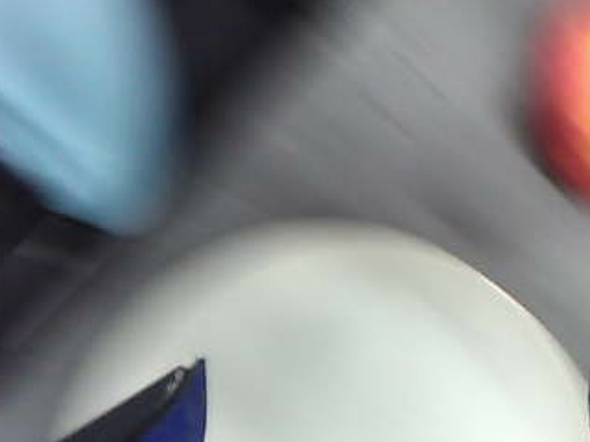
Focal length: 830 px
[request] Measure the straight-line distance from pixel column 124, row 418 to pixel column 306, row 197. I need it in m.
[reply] 0.270 m
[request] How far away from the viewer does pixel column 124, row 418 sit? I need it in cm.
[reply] 11.2 cm
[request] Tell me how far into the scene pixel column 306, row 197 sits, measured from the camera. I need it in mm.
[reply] 378 mm
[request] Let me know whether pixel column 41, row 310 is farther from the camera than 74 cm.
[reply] No
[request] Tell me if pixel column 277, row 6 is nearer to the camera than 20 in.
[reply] Yes
